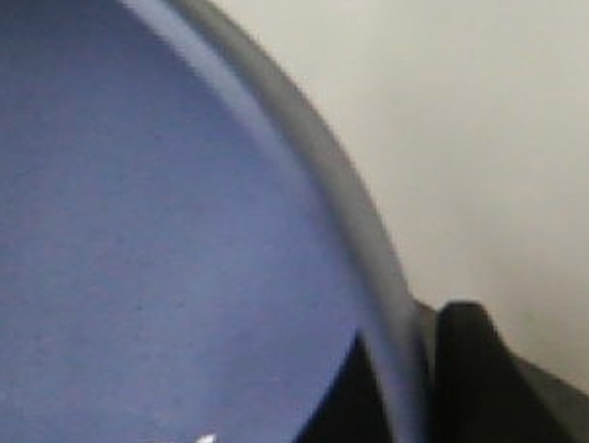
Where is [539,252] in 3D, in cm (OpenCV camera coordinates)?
(10.3, 1.4, 39.7)

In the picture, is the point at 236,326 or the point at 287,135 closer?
the point at 287,135

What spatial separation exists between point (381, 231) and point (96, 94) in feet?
0.183

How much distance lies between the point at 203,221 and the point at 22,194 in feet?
0.099

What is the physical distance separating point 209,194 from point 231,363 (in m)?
0.027

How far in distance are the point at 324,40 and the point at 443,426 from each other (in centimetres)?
33.7

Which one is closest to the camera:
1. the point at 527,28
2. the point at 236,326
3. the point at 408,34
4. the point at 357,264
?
the point at 357,264

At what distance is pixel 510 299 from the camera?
1.401 ft

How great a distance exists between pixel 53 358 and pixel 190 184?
0.040m

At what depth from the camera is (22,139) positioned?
0.503 ft

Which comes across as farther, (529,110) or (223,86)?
(529,110)

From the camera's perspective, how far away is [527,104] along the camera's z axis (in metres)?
0.356

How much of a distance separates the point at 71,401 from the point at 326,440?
89 millimetres

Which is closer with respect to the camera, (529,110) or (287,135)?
(287,135)

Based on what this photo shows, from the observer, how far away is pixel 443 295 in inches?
18.12

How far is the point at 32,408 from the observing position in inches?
6.62

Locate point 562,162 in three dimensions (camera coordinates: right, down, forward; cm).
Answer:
(10.3, -2.2, 36.0)

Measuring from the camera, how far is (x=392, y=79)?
40.3cm

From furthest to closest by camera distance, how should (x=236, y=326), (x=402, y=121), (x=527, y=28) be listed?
(x=402, y=121), (x=527, y=28), (x=236, y=326)

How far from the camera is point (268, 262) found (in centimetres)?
14.6

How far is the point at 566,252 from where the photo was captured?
0.385 metres

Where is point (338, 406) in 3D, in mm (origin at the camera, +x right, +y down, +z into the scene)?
(4, 17, 92)

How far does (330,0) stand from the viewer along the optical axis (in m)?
0.403
